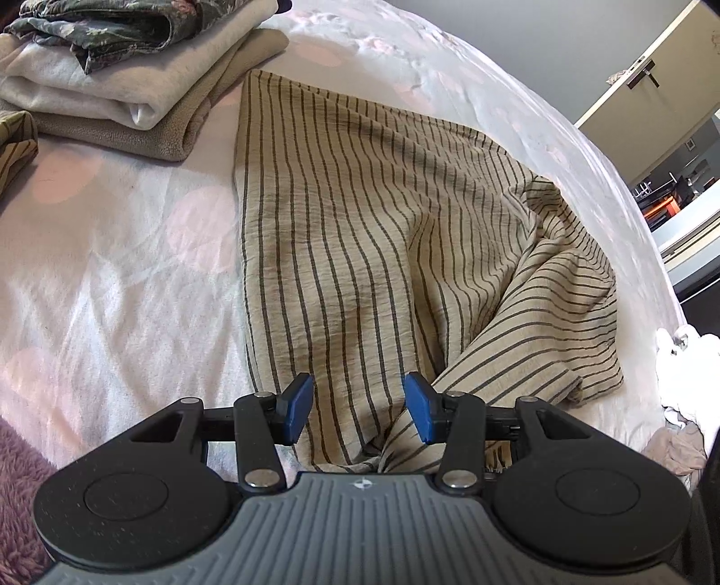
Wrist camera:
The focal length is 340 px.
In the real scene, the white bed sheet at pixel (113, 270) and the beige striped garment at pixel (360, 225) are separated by 17.9 centimeters, point to point.
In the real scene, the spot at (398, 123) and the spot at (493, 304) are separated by 22.1 centimeters, point to point.
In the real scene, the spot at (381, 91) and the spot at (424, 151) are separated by 13.4 centimeters, point to point.
